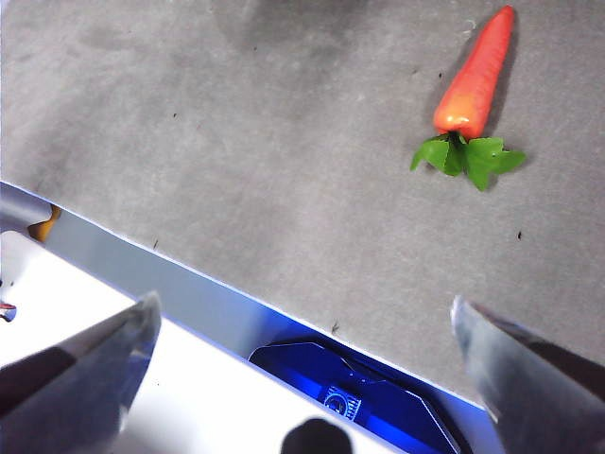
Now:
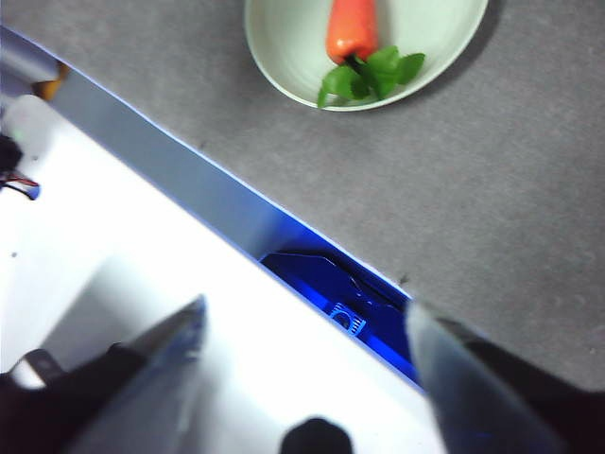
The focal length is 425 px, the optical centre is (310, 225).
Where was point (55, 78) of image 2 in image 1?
[48, 218]
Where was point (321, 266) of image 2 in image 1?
[311, 351]
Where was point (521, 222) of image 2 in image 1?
[416, 259]
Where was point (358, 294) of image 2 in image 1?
[351, 374]
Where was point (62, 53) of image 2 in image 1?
[37, 190]
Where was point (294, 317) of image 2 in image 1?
[244, 380]
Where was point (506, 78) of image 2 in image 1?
[385, 149]
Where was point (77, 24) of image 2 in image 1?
[48, 165]
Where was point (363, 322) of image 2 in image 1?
[358, 401]
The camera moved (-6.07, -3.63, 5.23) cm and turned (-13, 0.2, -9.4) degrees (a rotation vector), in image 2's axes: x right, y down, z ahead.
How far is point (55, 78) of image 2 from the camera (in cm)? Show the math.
Match in image 1: (48, 218)
Lens distortion: small
Without the rotation = (48, 218) rotated by (13, -0.2, 9.4) degrees = (48, 74)
Parallax in x = 48 - 55 = -7 px, too small to triangulate
Estimated depth ≈ 160.1 cm
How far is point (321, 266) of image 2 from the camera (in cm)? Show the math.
Match in image 1: (311, 351)
Lens distortion: small
Without the rotation = (311, 351) rotated by (13, -0.2, 9.4) degrees = (297, 250)
Parallax in x = 297 - 321 = -24 px
Pixels from centre = 297 - 310 = -13 px
Depth = (focal length × move right - pixels from centre × move ahead) / parallax = (425 × (-6.07) - (-13) × 5.23) / (-24) = (-2579.75 - (-67.99)) / (-24) = -2511.76 / (-24) = 104.7 cm
